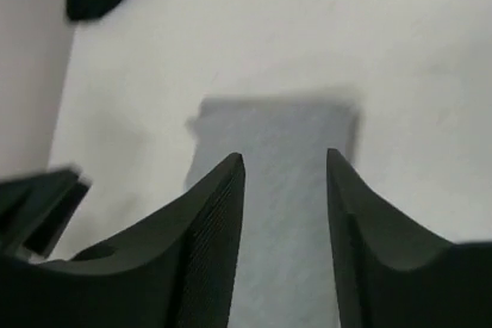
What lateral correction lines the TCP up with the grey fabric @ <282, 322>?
0.007 m left.

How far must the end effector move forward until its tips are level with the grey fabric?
0.011 m.

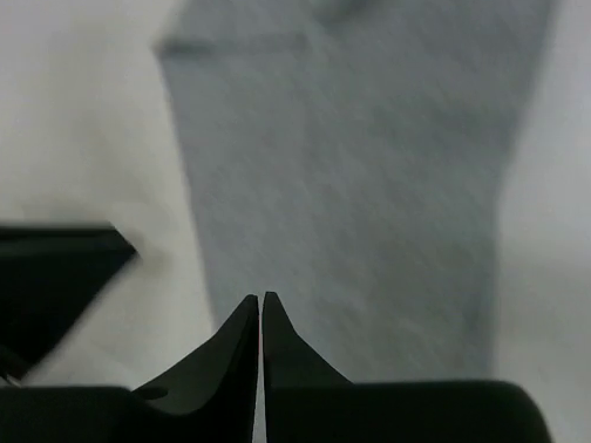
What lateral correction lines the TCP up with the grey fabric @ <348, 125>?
0.040 m right.

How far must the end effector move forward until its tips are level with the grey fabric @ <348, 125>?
0.103 m.

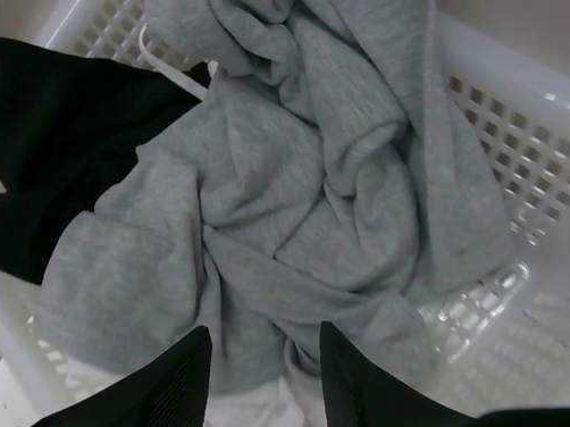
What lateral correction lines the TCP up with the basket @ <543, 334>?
0.152 m right.

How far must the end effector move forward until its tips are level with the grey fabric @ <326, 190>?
0.110 m.

